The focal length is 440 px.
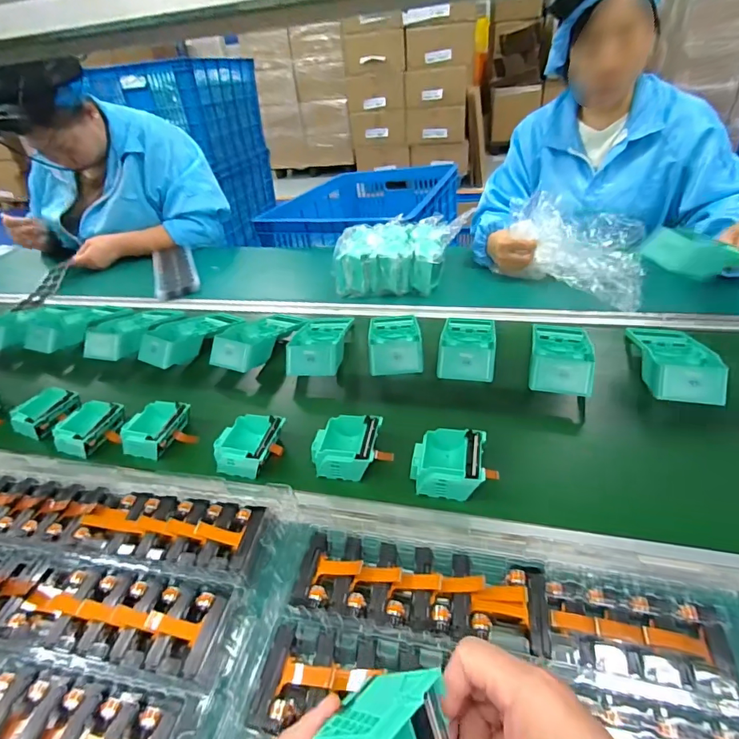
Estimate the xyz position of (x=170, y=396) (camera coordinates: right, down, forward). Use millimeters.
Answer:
(-325, 43, 716)

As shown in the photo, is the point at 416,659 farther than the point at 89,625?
No

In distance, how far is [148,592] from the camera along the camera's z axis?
15.50 inches

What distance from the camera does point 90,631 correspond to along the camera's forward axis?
37.2cm

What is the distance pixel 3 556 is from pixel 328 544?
0.332 metres

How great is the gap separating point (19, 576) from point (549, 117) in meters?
1.252

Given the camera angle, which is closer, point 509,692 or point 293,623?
point 509,692

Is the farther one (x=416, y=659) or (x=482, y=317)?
(x=482, y=317)

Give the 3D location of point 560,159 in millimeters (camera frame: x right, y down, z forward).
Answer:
(438, -483, 1005)

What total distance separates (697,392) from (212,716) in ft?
2.023

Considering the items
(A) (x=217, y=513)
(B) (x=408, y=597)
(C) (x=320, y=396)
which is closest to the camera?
(B) (x=408, y=597)

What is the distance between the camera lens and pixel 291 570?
397mm

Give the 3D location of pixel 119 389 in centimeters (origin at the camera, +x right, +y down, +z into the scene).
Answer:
(-43.4, 3.5, 76.0)

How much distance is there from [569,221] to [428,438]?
0.630m

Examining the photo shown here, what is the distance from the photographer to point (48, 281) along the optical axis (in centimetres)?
108.3

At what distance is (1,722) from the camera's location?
329mm

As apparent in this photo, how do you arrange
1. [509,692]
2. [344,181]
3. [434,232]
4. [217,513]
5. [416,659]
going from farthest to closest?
[344,181] > [434,232] > [217,513] > [416,659] > [509,692]

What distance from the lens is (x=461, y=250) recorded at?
1.002 m

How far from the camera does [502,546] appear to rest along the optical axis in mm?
396

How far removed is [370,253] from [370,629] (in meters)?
0.679

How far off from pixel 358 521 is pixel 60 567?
29.5cm

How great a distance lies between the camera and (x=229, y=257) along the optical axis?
1.165 m

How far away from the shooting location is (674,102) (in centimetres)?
90.5
